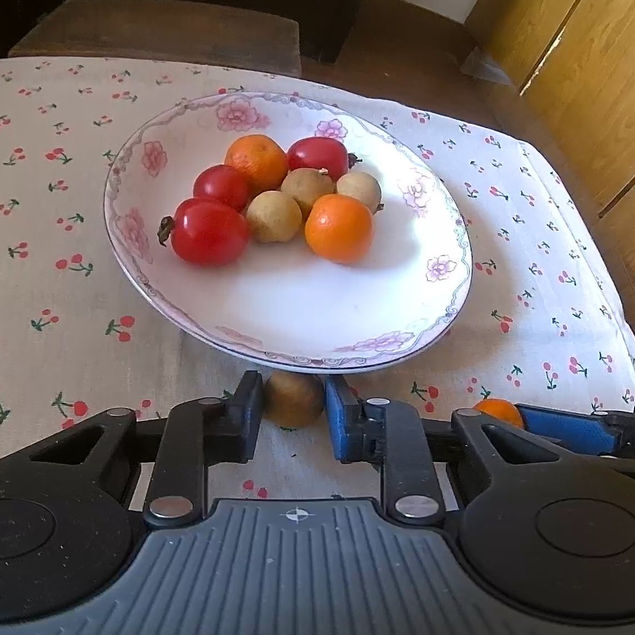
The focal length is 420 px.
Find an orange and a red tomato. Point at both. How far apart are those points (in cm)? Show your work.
Orange: pixel (339, 223), depth ≈ 19.2 cm
Red tomato: pixel (221, 183), depth ≈ 19.2 cm
Difference in the image plane ≈ 5.9 cm
Depth difference = 19.2 - 19.2 = 0.0 cm
Straight-line distance = √(difference in the image plane² + depth difference²) = √(5.9² + 0.0²) = 5.9 cm
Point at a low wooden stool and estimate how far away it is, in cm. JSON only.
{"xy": [163, 29], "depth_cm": 32.7}
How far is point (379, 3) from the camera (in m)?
1.015
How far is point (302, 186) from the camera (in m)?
0.206
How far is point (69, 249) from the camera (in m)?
0.182
